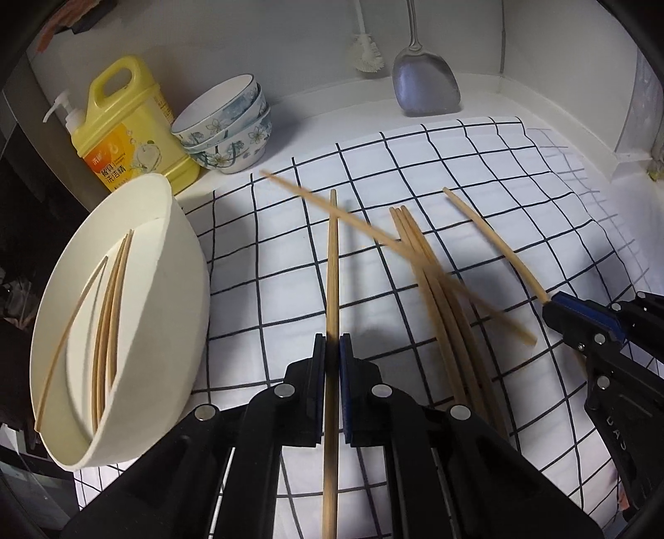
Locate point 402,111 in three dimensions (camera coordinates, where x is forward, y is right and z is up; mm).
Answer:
(294, 99, 235)

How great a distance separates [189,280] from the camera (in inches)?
5.88

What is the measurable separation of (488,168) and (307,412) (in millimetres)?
262

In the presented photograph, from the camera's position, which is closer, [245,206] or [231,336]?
[231,336]

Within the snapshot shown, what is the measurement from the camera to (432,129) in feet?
0.72

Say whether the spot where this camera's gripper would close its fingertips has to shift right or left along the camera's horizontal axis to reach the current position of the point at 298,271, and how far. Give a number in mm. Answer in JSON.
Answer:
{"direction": "left", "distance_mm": 25}

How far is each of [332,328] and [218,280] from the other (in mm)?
123

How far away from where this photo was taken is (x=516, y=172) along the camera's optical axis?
197 millimetres

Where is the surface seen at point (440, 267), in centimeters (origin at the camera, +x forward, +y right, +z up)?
(16.4, 7.5, 0.7)

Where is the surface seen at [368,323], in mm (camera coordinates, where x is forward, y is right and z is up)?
(159, 23, -29)

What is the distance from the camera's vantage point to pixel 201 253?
0.19 m

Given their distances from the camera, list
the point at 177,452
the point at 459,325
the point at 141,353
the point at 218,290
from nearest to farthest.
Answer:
the point at 177,452, the point at 141,353, the point at 459,325, the point at 218,290

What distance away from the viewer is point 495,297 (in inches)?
5.83

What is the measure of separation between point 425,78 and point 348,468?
15.12 inches

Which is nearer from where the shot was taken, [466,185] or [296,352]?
[296,352]

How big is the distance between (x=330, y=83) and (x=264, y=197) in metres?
0.22

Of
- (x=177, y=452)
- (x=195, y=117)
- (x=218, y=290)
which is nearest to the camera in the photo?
(x=177, y=452)

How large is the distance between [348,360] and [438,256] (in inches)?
4.60

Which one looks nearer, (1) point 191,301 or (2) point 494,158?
(1) point 191,301

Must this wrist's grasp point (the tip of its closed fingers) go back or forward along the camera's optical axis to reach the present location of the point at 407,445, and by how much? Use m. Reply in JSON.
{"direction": "back", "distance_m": 0.077}

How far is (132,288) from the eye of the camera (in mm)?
195

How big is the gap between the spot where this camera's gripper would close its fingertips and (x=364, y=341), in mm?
32

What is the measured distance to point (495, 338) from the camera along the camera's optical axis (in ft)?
0.44

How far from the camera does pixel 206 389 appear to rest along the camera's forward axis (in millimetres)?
154

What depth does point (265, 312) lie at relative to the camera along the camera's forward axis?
0.580ft

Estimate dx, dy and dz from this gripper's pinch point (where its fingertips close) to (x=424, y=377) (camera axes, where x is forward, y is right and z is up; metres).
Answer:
(0.005, 0.055, -0.024)

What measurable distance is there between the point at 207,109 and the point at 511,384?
0.41 m
